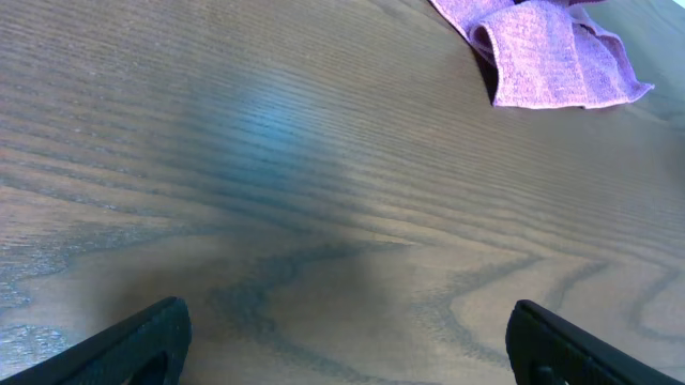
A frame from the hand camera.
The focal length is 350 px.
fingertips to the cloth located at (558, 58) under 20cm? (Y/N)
N.
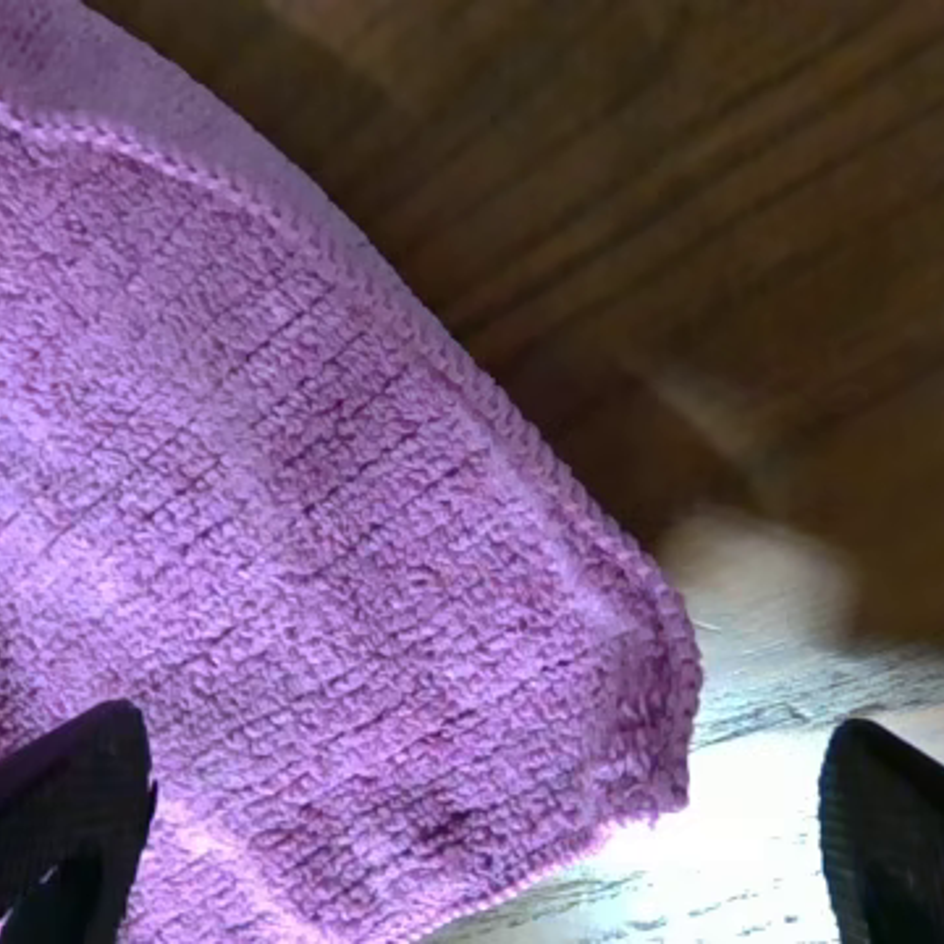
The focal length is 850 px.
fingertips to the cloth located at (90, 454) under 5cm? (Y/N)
N.
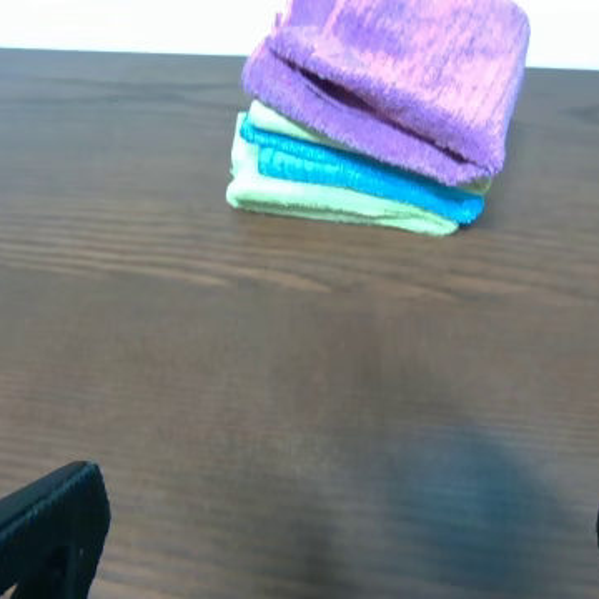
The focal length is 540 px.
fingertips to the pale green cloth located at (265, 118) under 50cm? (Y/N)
Y.
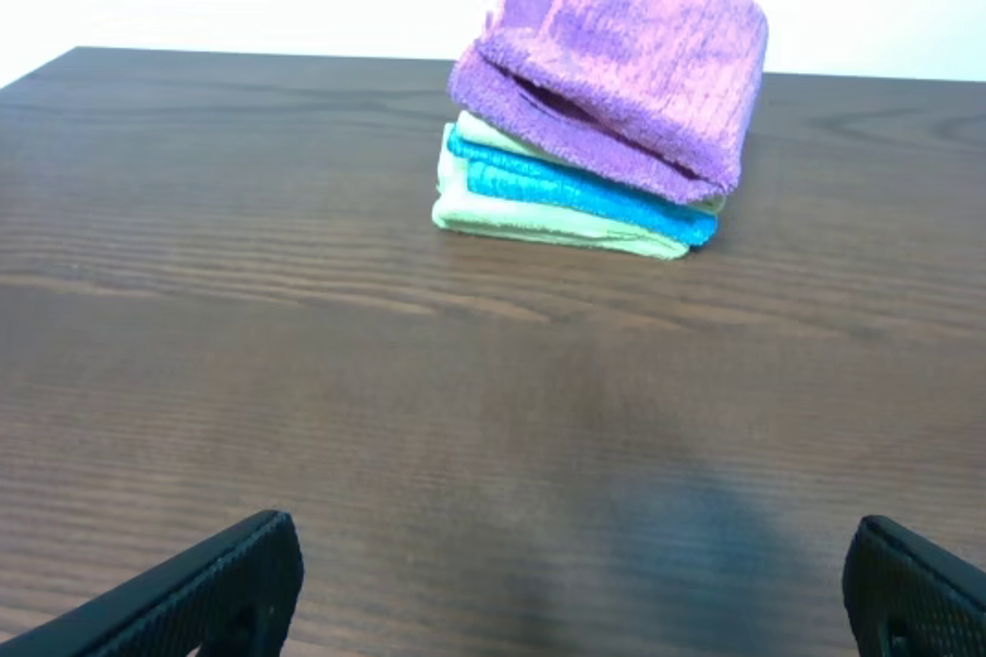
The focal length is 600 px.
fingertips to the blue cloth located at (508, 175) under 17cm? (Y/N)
N.
